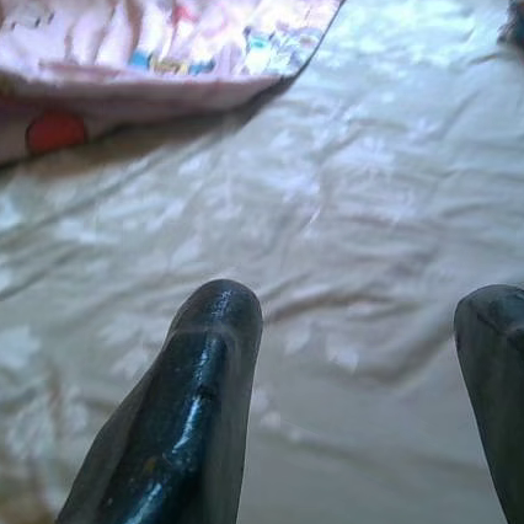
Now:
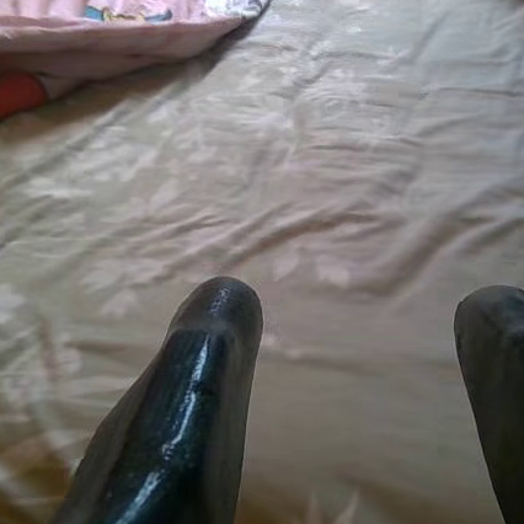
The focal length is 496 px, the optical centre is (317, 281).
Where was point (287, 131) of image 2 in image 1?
[312, 196]
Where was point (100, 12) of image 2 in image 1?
[146, 58]
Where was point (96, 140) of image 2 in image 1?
[127, 187]
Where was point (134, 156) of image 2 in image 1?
[162, 207]
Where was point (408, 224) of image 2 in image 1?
[421, 310]
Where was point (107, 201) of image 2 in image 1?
[131, 251]
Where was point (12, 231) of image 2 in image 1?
[37, 273]
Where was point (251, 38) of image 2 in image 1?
[287, 97]
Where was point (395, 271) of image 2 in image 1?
[403, 358]
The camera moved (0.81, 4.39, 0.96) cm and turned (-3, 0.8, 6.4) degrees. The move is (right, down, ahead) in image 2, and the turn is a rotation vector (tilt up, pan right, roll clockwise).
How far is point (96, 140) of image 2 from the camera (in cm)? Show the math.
Match in image 1: (127, 187)
Lens distortion: small
With the camera's turn undone = (127, 187) rotated by (3, -0.8, -6.4) degrees = (106, 182)
Parallax in y = 182 - 140 = 42 px
Pixels from centre = 182 - 281 = -99 px
Depth = (focal length * move down - pixels from centre * move ahead) / parallax = (496 * 4.39 - (-99) * 0.96) / 42 = (2177.44 - (-95.04)) / 42 = 2272.48 / 42 = 54.1 cm
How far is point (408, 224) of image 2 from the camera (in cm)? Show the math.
Match in image 1: (421, 310)
Lens distortion: small
With the camera's turn undone = (421, 310) rotated by (3, -0.8, -6.4) degrees = (415, 273)
Parallax in y = 273 - 224 = 49 px
Pixels from centre = 273 - 281 = -8 px
Depth = (focal length * move down - pixels from centre * move ahead) / parallax = (496 * 4.39 - (-8) * 0.96) / 49 = (2177.44 - (-7.68)) / 49 = 2185.12 / 49 = 44.6 cm
